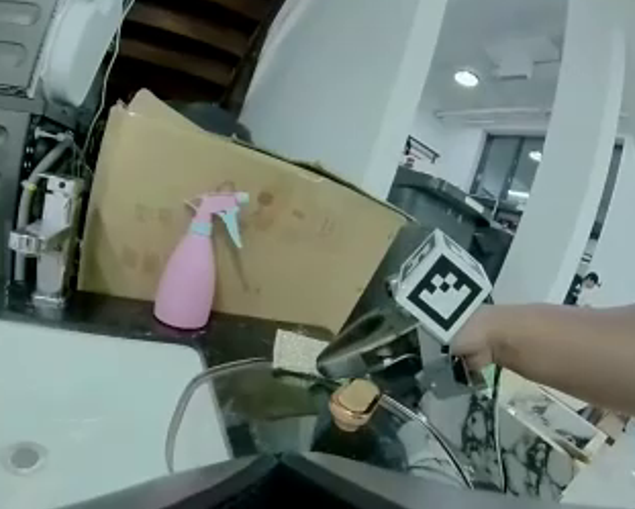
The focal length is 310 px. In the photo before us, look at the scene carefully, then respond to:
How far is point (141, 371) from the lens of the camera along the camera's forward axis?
1.010 ft

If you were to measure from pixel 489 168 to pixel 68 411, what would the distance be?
7.563 m

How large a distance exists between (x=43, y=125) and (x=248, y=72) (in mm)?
1948

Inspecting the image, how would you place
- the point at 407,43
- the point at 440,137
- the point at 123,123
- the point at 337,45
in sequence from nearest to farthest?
the point at 123,123 < the point at 407,43 < the point at 337,45 < the point at 440,137

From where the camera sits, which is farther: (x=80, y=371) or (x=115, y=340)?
(x=115, y=340)

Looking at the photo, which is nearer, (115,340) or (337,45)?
(115,340)

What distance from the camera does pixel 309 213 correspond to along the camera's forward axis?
0.520 meters

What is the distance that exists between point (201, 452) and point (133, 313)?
279mm

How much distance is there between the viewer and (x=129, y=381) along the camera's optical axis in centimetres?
28.8

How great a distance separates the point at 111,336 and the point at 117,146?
0.865 feet

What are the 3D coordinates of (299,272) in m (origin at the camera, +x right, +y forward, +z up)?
(-0.033, 0.560, -0.033)

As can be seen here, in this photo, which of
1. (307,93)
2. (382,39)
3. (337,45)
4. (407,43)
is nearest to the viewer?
(407,43)

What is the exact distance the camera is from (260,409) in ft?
0.953

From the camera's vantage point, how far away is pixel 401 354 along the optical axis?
0.308 m

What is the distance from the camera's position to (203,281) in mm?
424

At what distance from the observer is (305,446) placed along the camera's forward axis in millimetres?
257

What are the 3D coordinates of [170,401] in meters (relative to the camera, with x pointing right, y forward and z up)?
(-0.154, 0.277, -0.153)

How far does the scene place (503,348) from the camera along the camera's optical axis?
0.283 m

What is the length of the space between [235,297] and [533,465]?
76.9cm

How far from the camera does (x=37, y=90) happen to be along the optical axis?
1.602ft

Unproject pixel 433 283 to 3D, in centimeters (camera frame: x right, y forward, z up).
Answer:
(10.6, 27.7, -2.4)

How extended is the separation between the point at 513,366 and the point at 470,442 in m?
0.594

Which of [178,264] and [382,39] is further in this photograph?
[382,39]
